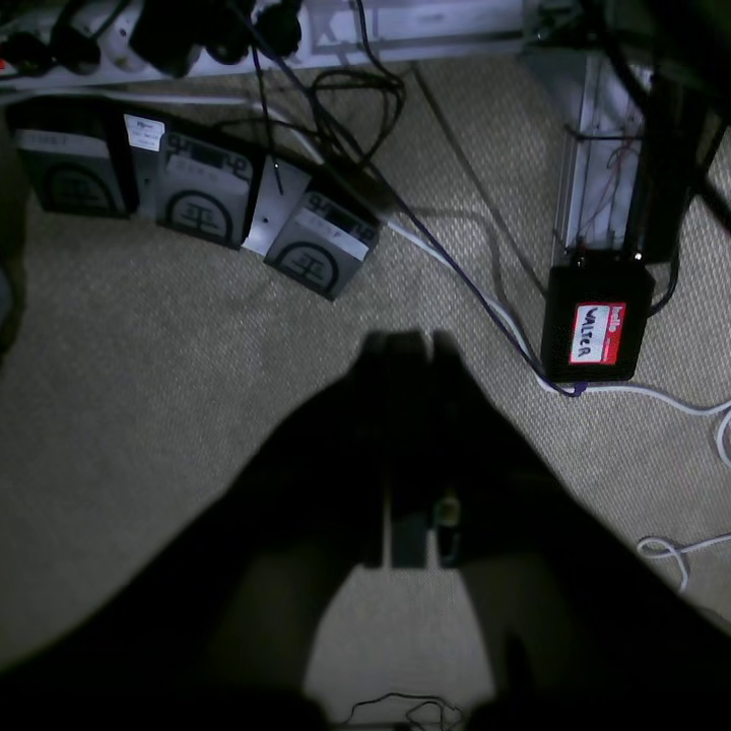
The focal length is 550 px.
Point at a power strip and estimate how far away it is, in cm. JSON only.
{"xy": [120, 41], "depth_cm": 43.8}
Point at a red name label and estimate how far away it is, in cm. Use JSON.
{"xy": [596, 325], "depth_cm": 59.3}
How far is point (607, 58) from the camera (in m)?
0.47
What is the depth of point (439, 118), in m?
0.56
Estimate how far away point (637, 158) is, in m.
0.53
